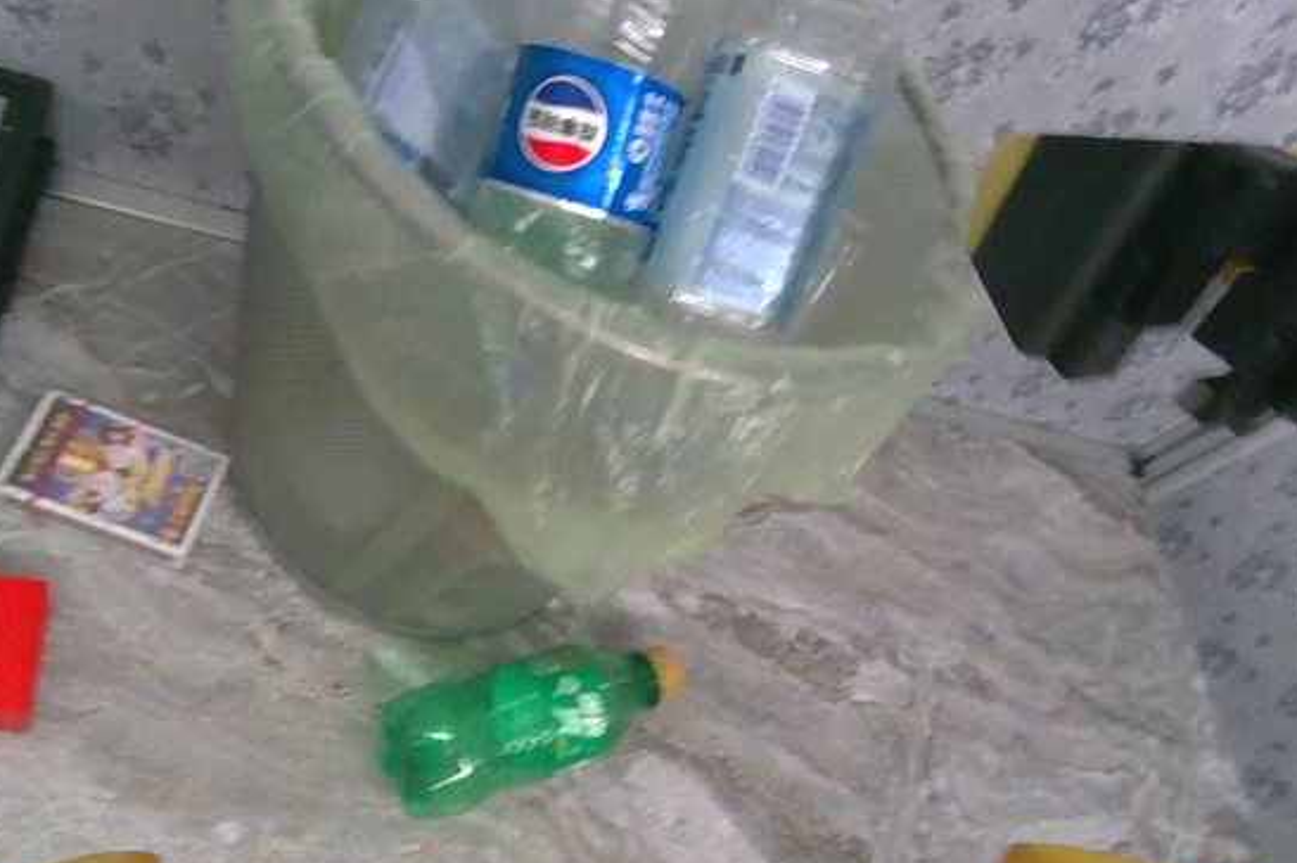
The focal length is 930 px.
Q1. If the camera pans right, will the bin located at (387, 491) drift toward the middle of the frame?
A1. no

Q2. For an observer way out past the green bottle located at (518, 729) and the blue-label bottle located at (572, 136), facing the camera, which would be the background object, the blue-label bottle located at (572, 136) or the green bottle located at (518, 729)?
A2. the blue-label bottle

